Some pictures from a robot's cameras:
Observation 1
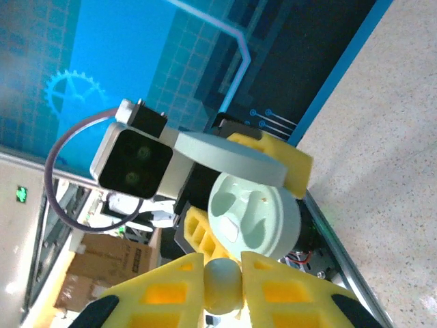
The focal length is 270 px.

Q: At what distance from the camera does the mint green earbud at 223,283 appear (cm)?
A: 8.2
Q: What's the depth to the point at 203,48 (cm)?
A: 64.5
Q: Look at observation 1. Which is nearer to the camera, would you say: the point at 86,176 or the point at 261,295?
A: point at 261,295
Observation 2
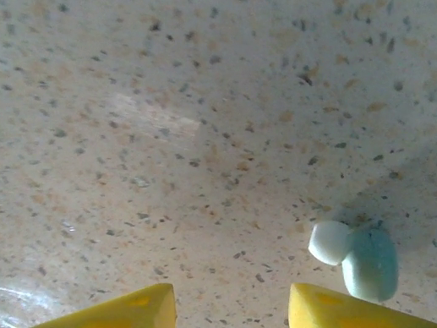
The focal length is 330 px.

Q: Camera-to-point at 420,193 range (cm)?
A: 8.4
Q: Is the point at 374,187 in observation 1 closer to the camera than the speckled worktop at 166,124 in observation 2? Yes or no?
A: no
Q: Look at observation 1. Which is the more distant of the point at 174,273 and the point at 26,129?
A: point at 26,129
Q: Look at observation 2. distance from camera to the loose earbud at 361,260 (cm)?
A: 9.3
